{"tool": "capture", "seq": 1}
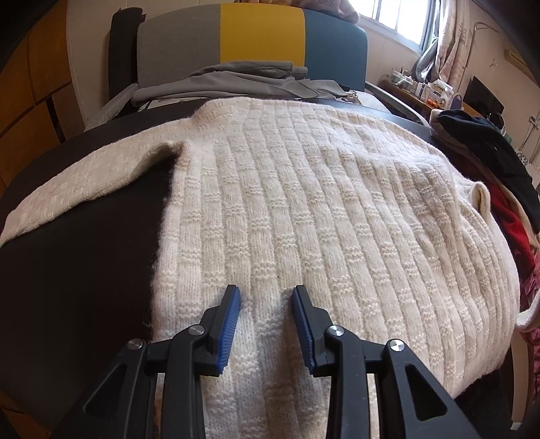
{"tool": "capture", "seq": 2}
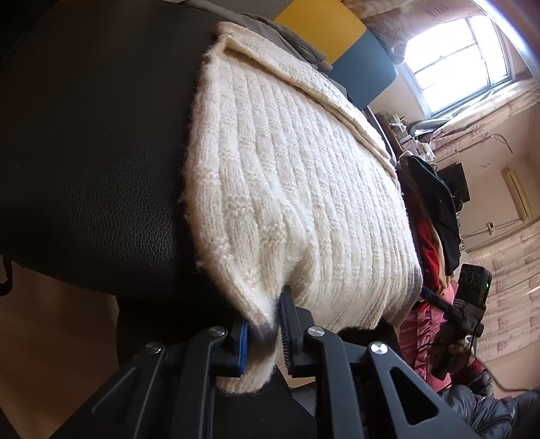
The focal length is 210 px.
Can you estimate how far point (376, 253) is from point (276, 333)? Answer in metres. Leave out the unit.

0.176

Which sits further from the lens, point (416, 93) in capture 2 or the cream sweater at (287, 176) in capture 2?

point (416, 93) in capture 2

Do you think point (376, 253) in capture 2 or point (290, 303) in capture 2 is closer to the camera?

point (290, 303) in capture 2

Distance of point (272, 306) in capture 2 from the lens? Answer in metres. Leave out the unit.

0.111

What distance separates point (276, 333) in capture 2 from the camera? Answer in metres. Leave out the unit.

0.103

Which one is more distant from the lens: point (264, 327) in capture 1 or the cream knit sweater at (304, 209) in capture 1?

cream knit sweater at (304, 209) in capture 1

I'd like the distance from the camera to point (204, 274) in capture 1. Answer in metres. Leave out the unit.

0.125

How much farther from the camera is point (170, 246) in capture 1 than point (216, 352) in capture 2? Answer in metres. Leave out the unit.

0.058

